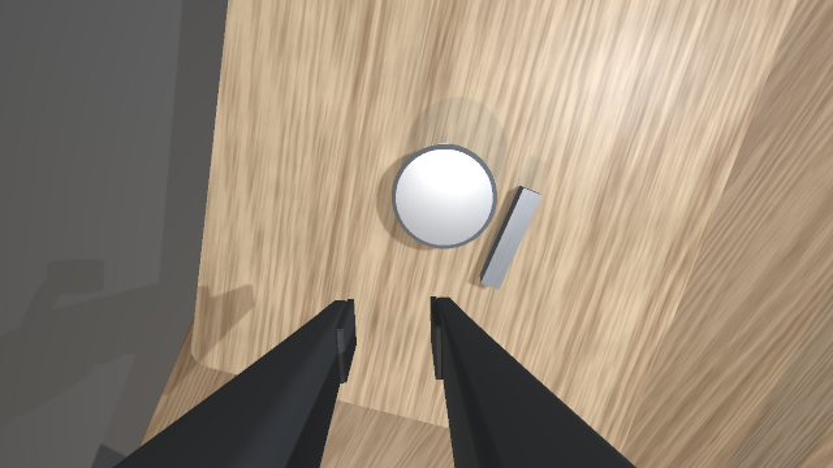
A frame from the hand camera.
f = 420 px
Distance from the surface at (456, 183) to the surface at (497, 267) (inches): 3.2
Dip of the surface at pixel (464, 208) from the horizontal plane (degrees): 0
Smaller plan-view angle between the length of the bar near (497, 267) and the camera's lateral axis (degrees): 69
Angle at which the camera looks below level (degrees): 77
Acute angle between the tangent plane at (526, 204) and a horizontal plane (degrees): 1
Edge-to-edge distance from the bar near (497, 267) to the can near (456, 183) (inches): 0.6
